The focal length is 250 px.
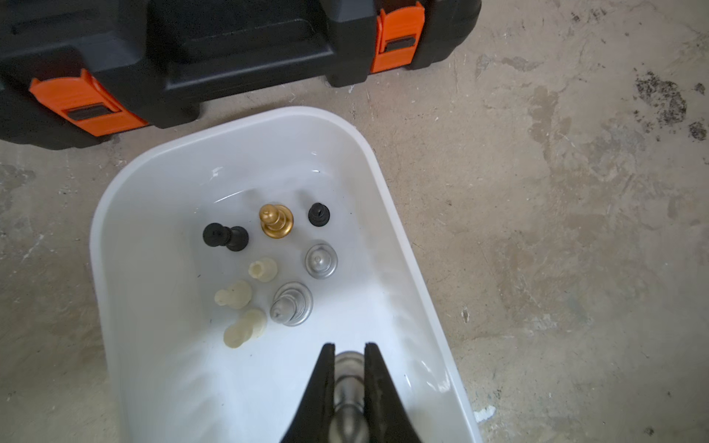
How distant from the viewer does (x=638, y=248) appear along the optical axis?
0.221m

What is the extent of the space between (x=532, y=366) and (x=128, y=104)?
35.1 centimetres

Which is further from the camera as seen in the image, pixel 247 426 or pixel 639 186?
pixel 639 186

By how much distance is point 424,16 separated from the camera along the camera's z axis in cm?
18.4

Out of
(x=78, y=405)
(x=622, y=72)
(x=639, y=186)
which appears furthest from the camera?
(x=622, y=72)

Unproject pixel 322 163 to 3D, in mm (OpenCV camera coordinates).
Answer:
(-25, -41, 205)

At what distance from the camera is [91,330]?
18.4cm

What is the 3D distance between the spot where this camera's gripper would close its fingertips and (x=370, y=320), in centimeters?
10.2

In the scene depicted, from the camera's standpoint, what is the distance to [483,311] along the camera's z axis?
0.665ft

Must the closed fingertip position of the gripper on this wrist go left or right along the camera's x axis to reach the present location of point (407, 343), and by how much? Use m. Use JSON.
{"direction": "right", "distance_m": 0.040}

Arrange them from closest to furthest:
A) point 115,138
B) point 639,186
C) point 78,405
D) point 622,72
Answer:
1. point 78,405
2. point 115,138
3. point 639,186
4. point 622,72

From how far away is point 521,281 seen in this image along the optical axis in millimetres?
209

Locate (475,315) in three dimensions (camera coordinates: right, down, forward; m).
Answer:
(0.100, 0.074, 0.202)

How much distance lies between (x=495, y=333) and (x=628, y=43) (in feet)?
1.064

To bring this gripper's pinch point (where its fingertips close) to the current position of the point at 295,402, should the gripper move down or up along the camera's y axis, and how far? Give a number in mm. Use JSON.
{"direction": "down", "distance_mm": 76}

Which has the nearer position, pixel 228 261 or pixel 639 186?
pixel 228 261

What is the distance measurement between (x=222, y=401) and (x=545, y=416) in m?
0.242

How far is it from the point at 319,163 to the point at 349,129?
2.34 inches

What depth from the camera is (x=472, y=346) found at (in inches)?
7.75

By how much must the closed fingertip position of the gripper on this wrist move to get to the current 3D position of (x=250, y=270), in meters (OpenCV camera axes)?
(-0.070, -0.016, 0.075)

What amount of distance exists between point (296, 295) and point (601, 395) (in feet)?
0.825

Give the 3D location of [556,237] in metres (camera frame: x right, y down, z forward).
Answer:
(0.180, 0.017, 0.218)

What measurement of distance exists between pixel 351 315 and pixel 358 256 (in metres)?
0.043

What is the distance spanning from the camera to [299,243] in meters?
0.201

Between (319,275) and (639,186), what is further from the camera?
(639,186)

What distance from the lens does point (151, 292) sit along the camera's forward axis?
0.154 meters

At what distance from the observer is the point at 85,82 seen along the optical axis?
15.1cm
